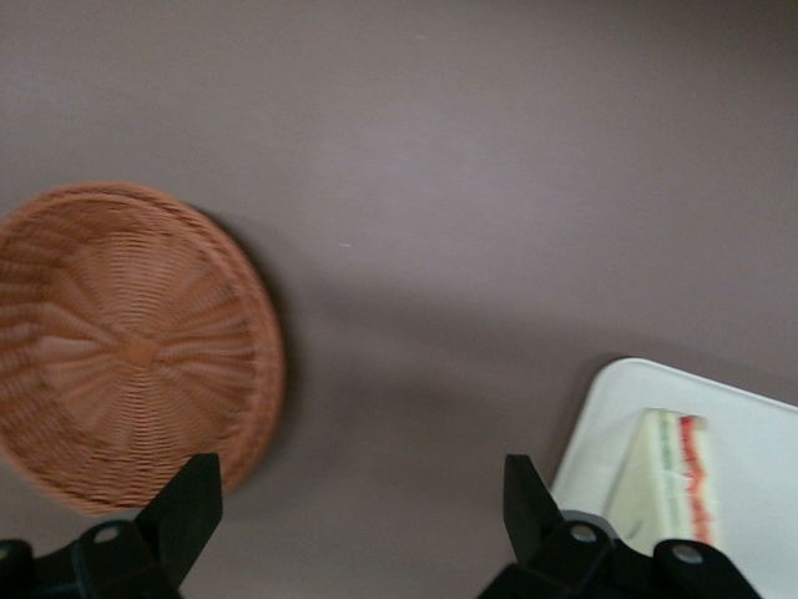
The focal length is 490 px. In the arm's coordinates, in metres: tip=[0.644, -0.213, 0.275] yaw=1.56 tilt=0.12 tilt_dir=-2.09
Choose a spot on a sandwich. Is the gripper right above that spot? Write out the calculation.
Sandwich: at (668, 501)
Going straight down, the gripper lands at: (418, 331)
Gap right in the picture ≈ 0.199 m
Gap up in the picture ≈ -0.124 m
Picture right, in the arm's axes = (cos(yaw), sin(yaw)) = (cos(1.56), sin(1.56)) = (0.011, 1.000)
Picture up, in the arm's axes = (-sin(yaw), cos(yaw)) = (-1.000, 0.011)
Move = gap right · picture right + gap up · picture up = 0.199 · (0.011, 1.000) + (-0.124) · (-1.000, 0.011) = (0.126, 0.198) m
Target = tip + move = (0.644, -0.213) + (0.126, 0.198) = (0.770, -0.015) m
Length of the move = √(0.126² + 0.198²) = 0.235 m
Lined up (within 0.02 m)? 0.235 ≥ 0.02, so no
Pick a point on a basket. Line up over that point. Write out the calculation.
Basket: at (124, 348)
Going straight down, the gripper lands at: (418, 331)
Gap right in the picture ≈ -0.275 m
Gap up in the picture ≈ -0.017 m
Picture right, in the arm's axes = (cos(yaw), sin(yaw)) = (cos(1.56), sin(1.56)) = (0.011, 1.000)
Picture up, in the arm's axes = (-sin(yaw), cos(yaw)) = (-1.000, 0.011)
Move = gap right · picture right + gap up · picture up = -0.275 · (0.011, 1.000) + (-0.017) · (-1.000, 0.011) = (0.014, -0.275) m
Target = tip + move = (0.644, -0.213) + (0.014, -0.275) = (0.658, -0.488) m
Length of the move = √(0.014² + (-0.275)²) = 0.275 m
Lined up already (within 0.02 m)? 0.275 ≥ 0.02, so no
